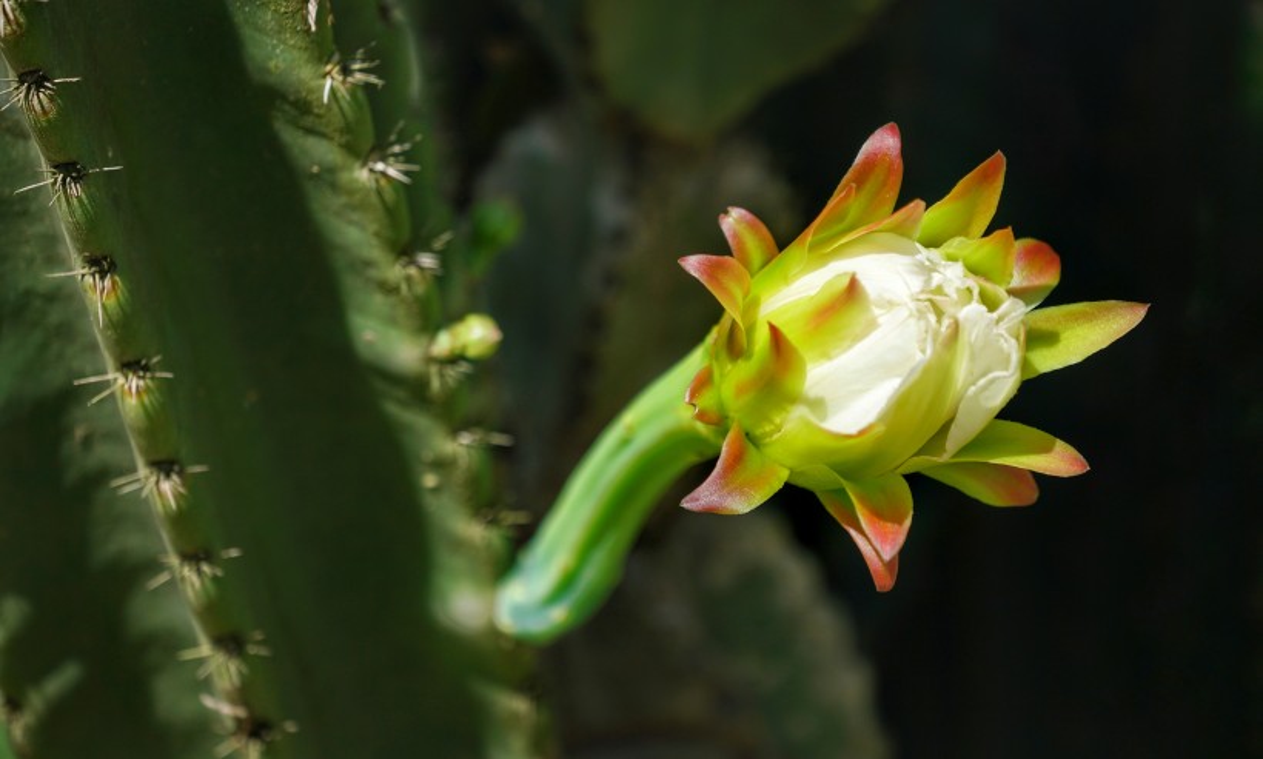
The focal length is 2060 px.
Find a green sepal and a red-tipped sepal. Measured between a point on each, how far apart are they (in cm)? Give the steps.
Green sepal: pixel (860, 193), depth ≈ 40.8 cm
Red-tipped sepal: pixel (1021, 450), depth ≈ 40.7 cm
Offset in the image plane ≈ 6.0 cm
Depth offset = 40.8 − 40.7 = 0.1 cm
Distance = √(offset in the image plane² + depth offset²) = √(6.0² + 0.1²) = 6.0 cm
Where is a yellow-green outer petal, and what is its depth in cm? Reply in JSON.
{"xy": [1075, 333], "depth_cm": 41.2}
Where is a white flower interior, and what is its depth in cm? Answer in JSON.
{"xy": [911, 339], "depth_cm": 38.1}
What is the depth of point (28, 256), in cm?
43.0
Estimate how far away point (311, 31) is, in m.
0.411
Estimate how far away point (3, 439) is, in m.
0.442
